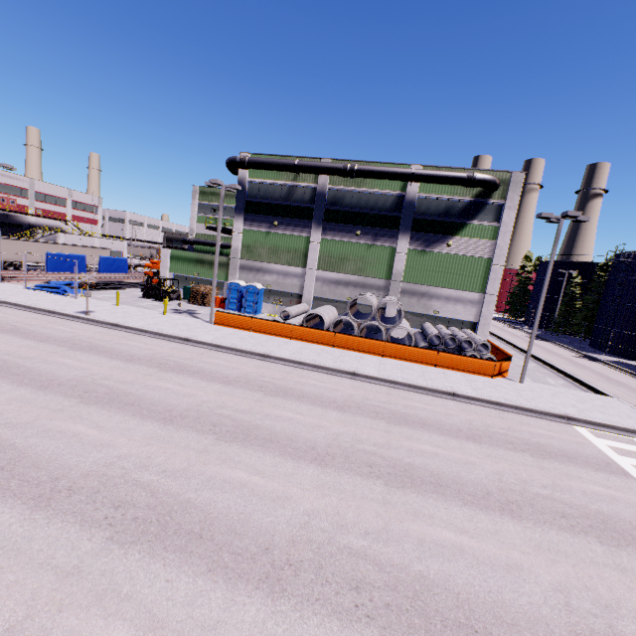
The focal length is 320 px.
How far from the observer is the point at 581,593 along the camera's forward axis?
20.0 ft

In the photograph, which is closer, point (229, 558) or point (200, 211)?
point (229, 558)

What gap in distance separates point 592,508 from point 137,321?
23.7 meters

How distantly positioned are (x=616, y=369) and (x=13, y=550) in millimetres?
40476

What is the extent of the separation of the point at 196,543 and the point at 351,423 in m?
6.63

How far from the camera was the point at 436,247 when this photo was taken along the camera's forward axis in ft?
91.4

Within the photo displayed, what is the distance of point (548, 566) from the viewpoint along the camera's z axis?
21.6ft

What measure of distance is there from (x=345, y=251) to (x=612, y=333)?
3486cm

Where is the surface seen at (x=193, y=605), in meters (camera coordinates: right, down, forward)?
(-1.94, 4.48, 4.95)

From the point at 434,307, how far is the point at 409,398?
15683mm

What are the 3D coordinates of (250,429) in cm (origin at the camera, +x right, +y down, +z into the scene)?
(-216, 361, 1026)

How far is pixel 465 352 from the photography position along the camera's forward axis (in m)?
22.8

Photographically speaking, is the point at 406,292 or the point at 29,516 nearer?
the point at 29,516

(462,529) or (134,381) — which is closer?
(462,529)

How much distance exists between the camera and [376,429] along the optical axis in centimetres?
1144

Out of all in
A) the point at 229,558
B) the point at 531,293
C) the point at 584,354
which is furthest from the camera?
the point at 531,293

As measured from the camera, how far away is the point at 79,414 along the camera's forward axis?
9.73 m

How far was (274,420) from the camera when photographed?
1105cm

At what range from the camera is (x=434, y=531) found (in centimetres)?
712

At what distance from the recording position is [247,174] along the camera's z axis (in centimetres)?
3073

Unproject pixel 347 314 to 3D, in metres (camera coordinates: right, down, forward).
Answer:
(2.34, -0.28, 25.34)

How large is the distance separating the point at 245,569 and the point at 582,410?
17672 millimetres

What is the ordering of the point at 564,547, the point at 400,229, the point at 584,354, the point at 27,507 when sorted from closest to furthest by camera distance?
1. the point at 27,507
2. the point at 564,547
3. the point at 400,229
4. the point at 584,354
